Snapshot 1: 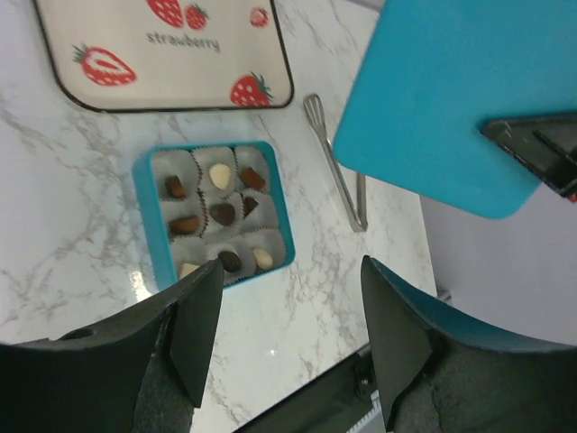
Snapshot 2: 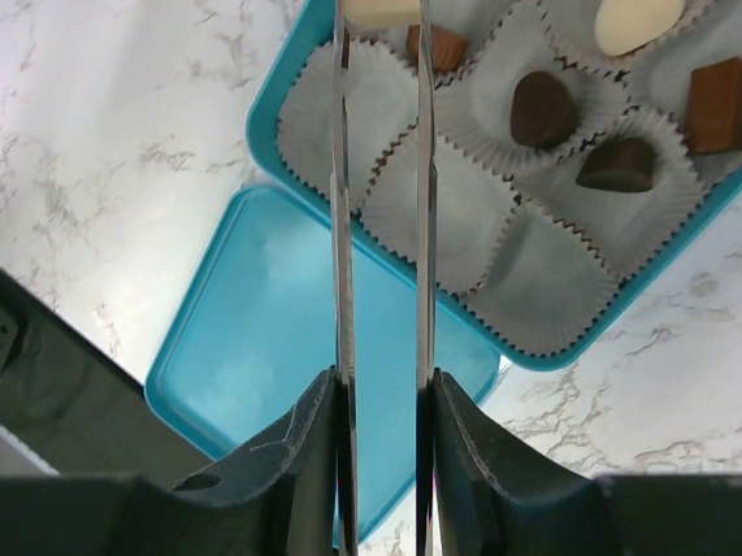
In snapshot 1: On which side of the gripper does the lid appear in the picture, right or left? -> Right
